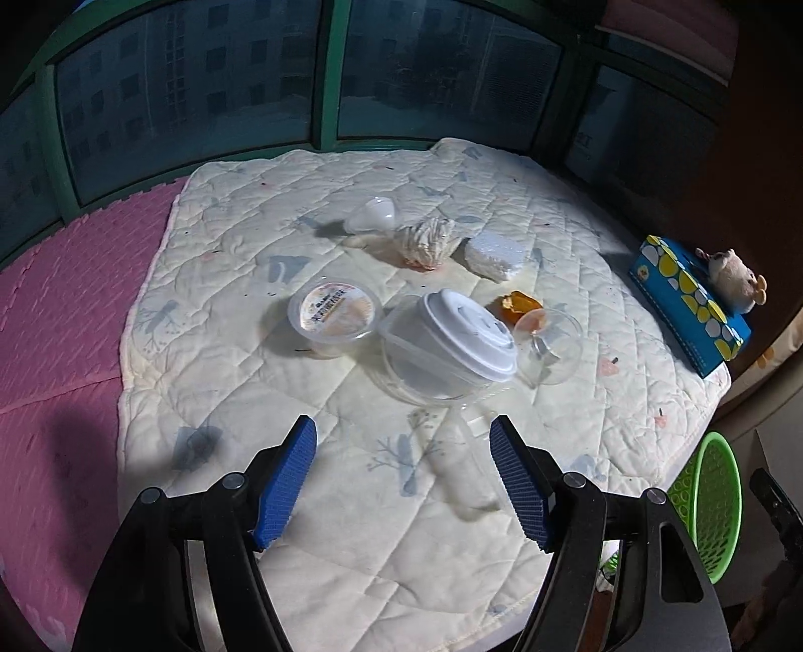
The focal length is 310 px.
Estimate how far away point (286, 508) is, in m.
0.08
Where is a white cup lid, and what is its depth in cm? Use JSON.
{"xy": [470, 333], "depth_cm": 20.2}
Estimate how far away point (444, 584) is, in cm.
14.6
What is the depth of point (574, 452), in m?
0.21
